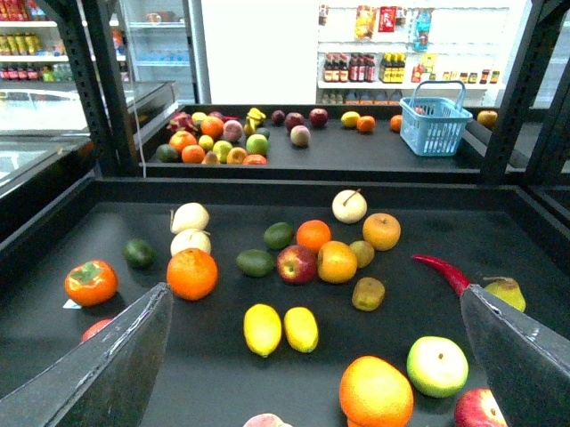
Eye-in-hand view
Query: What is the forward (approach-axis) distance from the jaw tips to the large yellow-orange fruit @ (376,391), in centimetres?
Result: 19.8 cm
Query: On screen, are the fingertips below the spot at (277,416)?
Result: no
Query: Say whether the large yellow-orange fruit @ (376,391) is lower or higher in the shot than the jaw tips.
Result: lower
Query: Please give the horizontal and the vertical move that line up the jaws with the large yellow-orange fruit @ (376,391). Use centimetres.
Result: right 10.6 cm, down 34.1 cm
